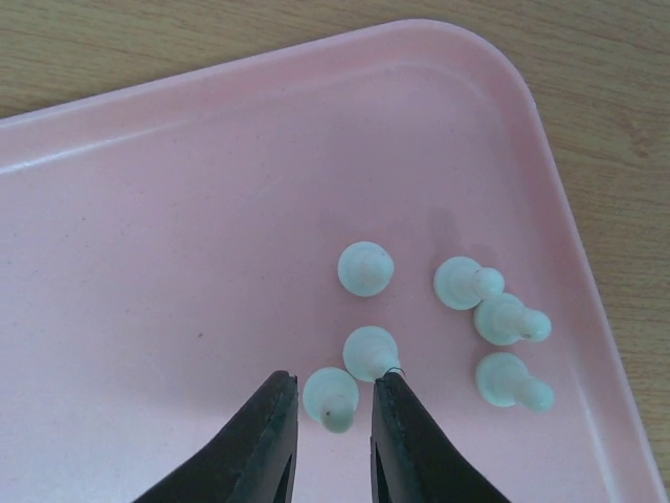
Prompt: At what distance from the camera does the point at 539,215 appear? Give it in mm. Leave out the unit.
Response: 126

Prompt: Give me the range from the camera to the point at 89,323. Give it in mm. Leave out the unit.
Response: 113

Prompt: So how far away from us is the point at 53,419 in this picture? Give it in mm. Leave out the unit.
Response: 110

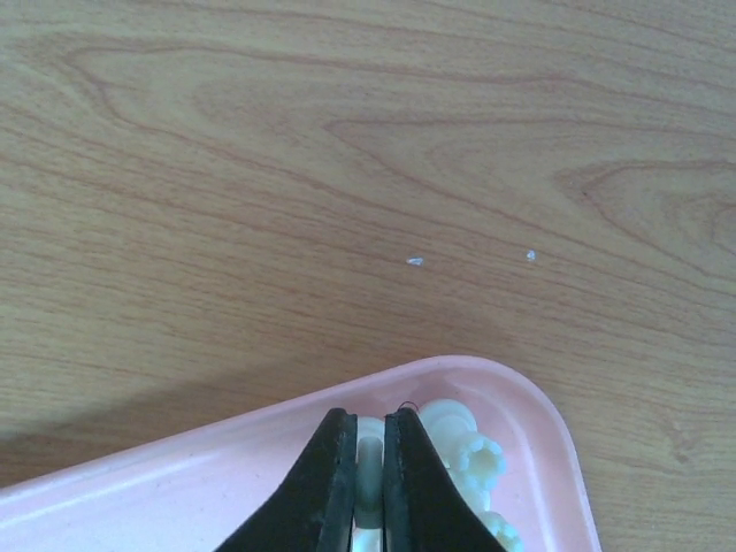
Prompt: At what distance from the camera does the point at 110,255 appear? Give it in mm. Leave out the unit.
Response: 112

Prompt: Give me the range from the camera to the point at 162,286. Give it in mm. Leave out the unit.
Response: 114

Prompt: So how far away from us is the point at 702,431 in this picture? Give it in mm. Leave out the unit.
Response: 141

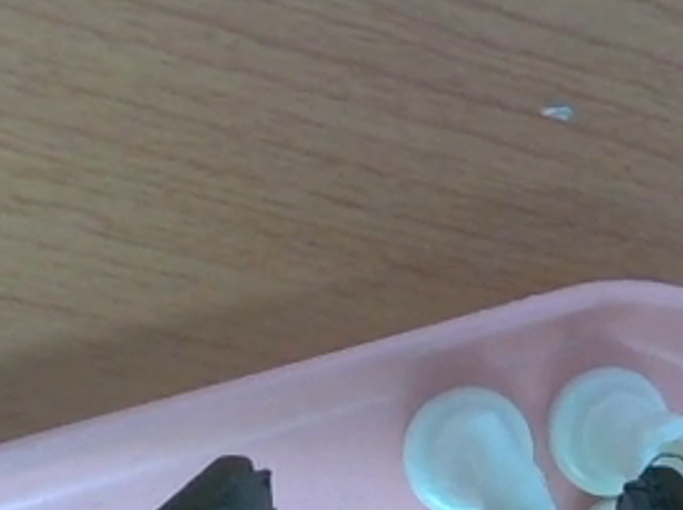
Prompt: At what distance from the camera does the point at 584,83 appear? Give it in mm. Leave out the unit.
Response: 144

Prompt: Give me the range from the camera to the point at 534,466. Give it in mm. Leave out the unit.
Response: 133

Prompt: So how far away from us is the point at 26,278 in this picture? Give it in mm. Leave out the unit.
Response: 136

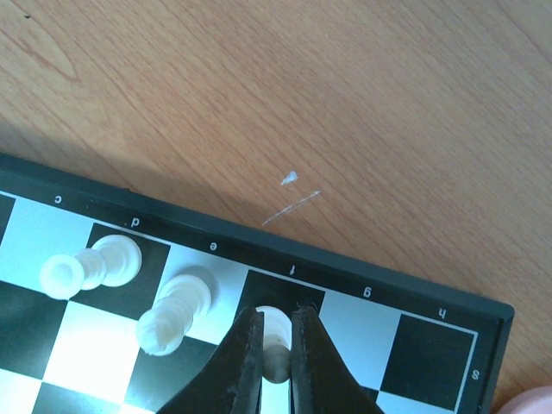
Prompt: At what distance from the camera does the point at 118,292 appear? Give it in mm. Leave out the unit.
Response: 130

Prompt: Give me the range from the camera to the point at 170,89. Give it in mm. Leave out the unit.
Response: 151

Prompt: So how far away from us is the point at 191,236 in this picture? Give it in mm. Leave out the unit.
Response: 131

